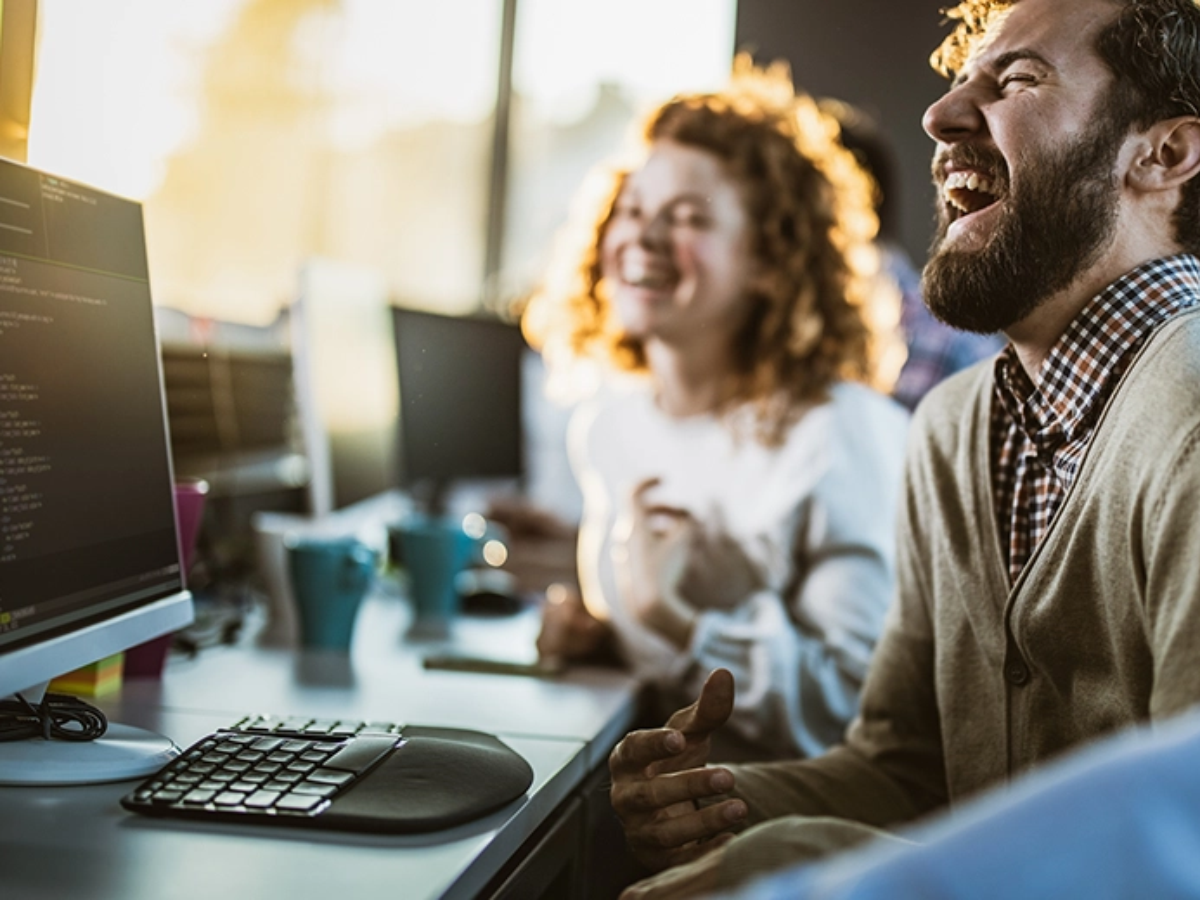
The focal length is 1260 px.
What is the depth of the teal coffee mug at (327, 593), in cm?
166.7
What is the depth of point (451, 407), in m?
2.373
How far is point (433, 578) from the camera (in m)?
1.948
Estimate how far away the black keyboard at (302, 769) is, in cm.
101.2
